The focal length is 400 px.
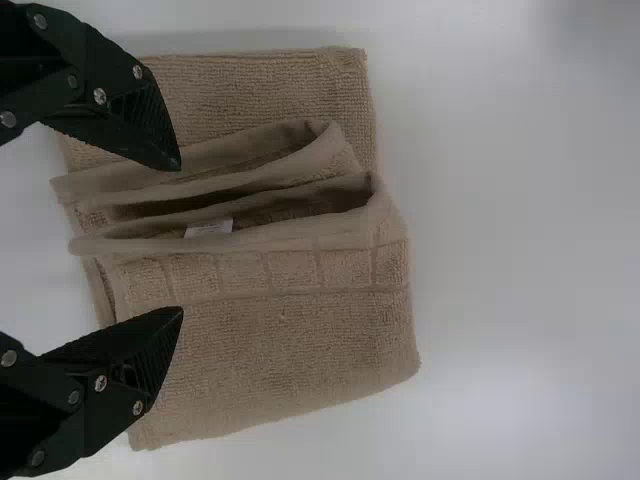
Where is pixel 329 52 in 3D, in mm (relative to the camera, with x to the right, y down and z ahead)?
(3, -114, 242)

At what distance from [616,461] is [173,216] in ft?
1.439

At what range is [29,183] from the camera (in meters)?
0.230

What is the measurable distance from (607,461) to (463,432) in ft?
0.512

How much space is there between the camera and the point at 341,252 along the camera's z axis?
0.254 meters

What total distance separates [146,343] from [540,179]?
0.290 m

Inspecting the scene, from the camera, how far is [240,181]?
23.8 cm

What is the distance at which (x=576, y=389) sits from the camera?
0.338 meters

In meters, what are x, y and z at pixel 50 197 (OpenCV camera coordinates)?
(-0.164, -0.024, 0.233)

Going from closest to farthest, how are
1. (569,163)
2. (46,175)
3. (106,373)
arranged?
(106,373) → (46,175) → (569,163)

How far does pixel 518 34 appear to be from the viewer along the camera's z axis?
27.5 cm

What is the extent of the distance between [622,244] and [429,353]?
7.34 inches

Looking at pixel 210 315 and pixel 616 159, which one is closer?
pixel 210 315

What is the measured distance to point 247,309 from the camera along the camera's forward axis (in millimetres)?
258

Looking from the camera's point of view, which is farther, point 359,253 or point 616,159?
point 616,159

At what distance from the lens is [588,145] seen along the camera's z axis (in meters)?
0.301

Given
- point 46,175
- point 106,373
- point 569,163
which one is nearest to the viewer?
point 106,373

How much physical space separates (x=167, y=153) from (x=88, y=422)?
97mm

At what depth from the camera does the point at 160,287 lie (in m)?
0.241

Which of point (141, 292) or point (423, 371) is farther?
point (423, 371)

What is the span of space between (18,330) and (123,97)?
19.5cm

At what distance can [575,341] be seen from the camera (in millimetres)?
329

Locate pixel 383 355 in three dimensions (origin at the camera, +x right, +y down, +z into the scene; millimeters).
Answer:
(41, 82, 274)
